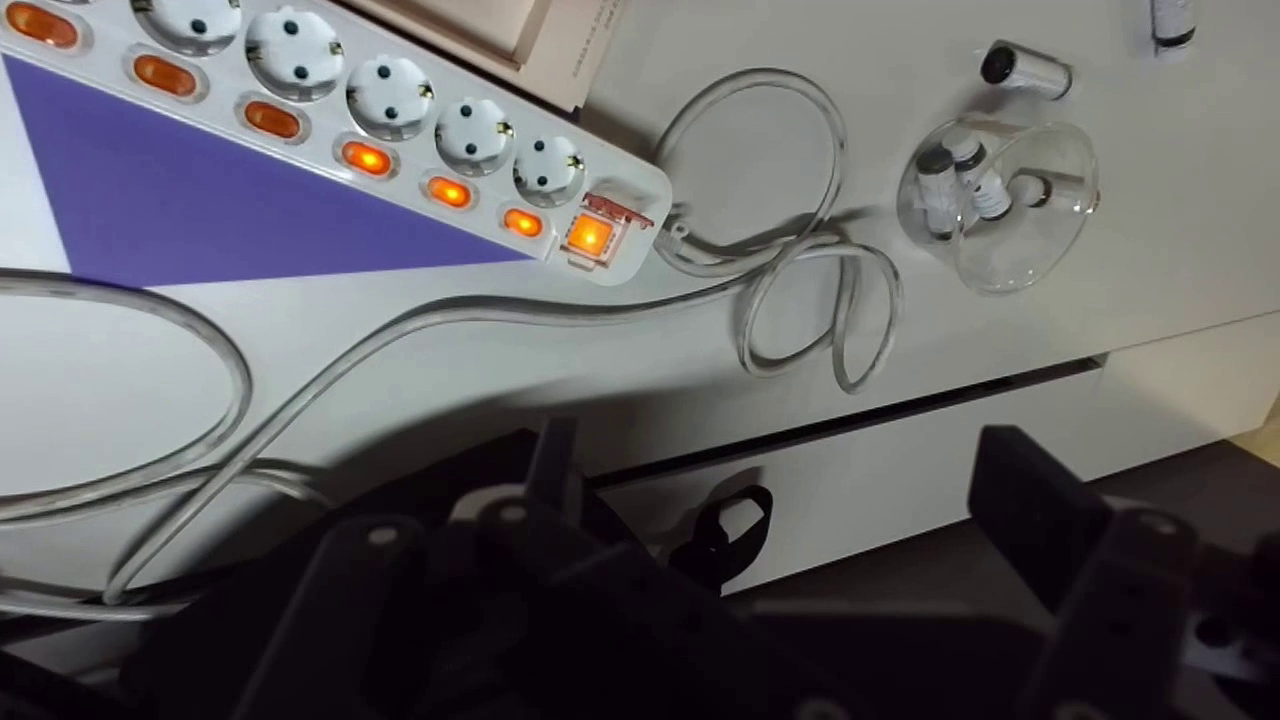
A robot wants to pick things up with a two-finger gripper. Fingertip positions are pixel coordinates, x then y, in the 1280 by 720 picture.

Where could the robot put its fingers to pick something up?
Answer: [[1009, 103], [1036, 35]]

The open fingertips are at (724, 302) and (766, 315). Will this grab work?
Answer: Yes

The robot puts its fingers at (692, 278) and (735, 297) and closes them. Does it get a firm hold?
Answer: No

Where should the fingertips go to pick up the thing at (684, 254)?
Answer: [[718, 292], [775, 307]]

